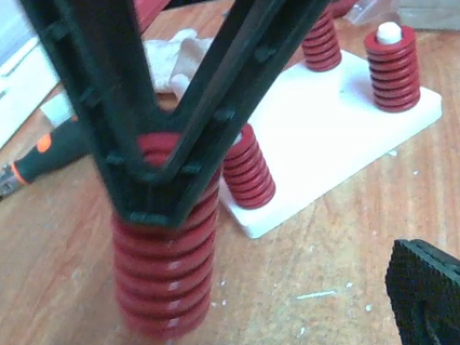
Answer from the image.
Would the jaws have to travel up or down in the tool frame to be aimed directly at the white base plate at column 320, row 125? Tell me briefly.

It's down.

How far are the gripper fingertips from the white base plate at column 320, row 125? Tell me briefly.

23.2 centimeters from the fingertips.

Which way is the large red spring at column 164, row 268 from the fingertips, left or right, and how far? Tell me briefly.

From here, 0.5 centimeters to the left.

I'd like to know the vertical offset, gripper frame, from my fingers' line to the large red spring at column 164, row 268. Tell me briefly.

Just 0.8 centimeters down.

